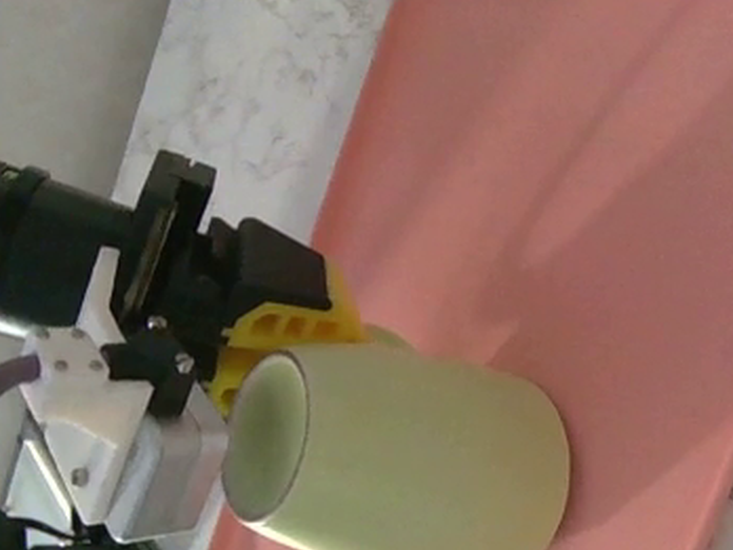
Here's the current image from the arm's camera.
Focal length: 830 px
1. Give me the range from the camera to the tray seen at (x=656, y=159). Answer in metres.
0.299 meters
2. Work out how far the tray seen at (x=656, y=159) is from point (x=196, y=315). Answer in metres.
0.174 meters
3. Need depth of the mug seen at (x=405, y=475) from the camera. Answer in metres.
0.265 meters
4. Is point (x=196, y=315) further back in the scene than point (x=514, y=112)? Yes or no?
no
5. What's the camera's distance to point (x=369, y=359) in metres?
0.277 meters
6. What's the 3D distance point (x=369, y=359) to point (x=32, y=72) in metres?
0.583 meters
